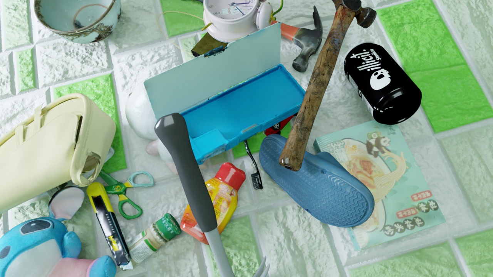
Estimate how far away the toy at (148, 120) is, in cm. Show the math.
Edge pixels: (141, 82), (176, 174)
Real span: about 17.3 cm
Apparent span = sqrt((176 - 141)^2 + (174 - 82)^2) = 98 px
Focal length: about 350 px
Distance from the camera = focal length * real span / apparent span = 350 * 17.3 / 98 = 61.8 cm
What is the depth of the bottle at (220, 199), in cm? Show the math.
Edge pixels: (237, 167), (193, 236)
Real span: about 13.6 cm
Apparent span = sqrt((237 - 193)^2 + (236 - 167)^2) = 82 px
Distance from the camera = focal length * real span / apparent span = 350 * 13.6 / 82 = 58.0 cm
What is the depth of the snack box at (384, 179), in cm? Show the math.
Edge pixels: (356, 125), (401, 237)
Real span: about 20.0 cm
Apparent span = sqrt((401 - 356)^2 + (237 - 125)^2) = 121 px
Distance from the camera = focal length * real span / apparent span = 350 * 20.0 / 121 = 57.9 cm
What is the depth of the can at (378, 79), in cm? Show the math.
Edge pixels: (358, 44), (407, 119)
Real span: about 15.3 cm
Apparent span = sqrt((407 - 358)^2 + (119 - 44)^2) = 90 px
Distance from the camera = focal length * real span / apparent span = 350 * 15.3 / 90 = 59.5 cm
